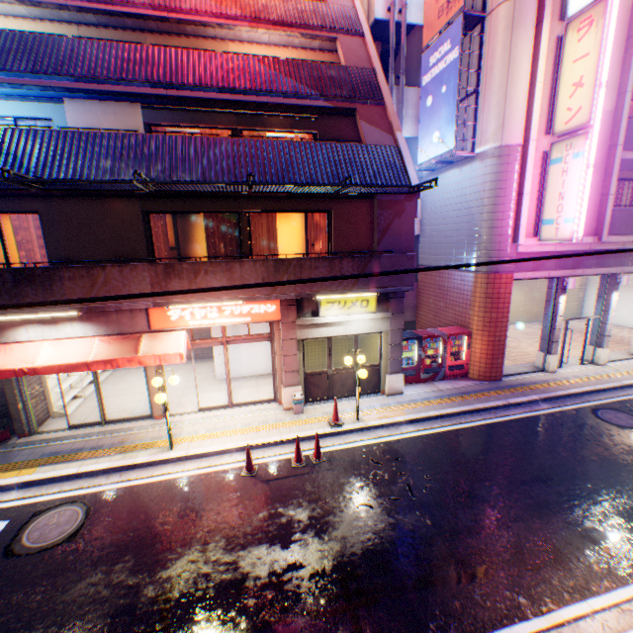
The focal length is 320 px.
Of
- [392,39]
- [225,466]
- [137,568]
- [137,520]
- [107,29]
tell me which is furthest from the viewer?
[392,39]

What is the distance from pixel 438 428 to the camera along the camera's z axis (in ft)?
34.1

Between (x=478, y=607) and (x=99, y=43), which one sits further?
(x=99, y=43)

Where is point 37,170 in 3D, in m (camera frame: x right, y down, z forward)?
(-6.89, -3.60, 7.80)

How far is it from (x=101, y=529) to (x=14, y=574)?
141 cm

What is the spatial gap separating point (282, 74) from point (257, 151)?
3.68m

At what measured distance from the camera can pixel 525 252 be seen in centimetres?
1234

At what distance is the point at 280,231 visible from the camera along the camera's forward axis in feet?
36.3

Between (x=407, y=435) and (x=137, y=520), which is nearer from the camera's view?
(x=137, y=520)

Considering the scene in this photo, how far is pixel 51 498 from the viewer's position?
25.8 ft

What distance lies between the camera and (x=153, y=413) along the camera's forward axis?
11.0m

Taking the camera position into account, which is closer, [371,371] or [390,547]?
[390,547]

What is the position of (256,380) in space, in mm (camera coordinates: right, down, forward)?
(-2644, 2819, 13984)

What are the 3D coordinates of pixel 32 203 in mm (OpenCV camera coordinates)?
(-7868, -3134, 8758)

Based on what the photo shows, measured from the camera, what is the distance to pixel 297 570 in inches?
236

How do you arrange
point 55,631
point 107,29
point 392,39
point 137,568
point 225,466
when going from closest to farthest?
1. point 55,631
2. point 137,568
3. point 225,466
4. point 107,29
5. point 392,39

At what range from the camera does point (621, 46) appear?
11383 millimetres

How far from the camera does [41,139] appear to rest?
8125mm

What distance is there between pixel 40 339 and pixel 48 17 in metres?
11.1

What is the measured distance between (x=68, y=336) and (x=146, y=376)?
252cm

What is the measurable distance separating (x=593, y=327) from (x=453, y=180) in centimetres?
950

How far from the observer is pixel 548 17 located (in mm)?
10211

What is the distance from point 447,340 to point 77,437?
1362 centimetres
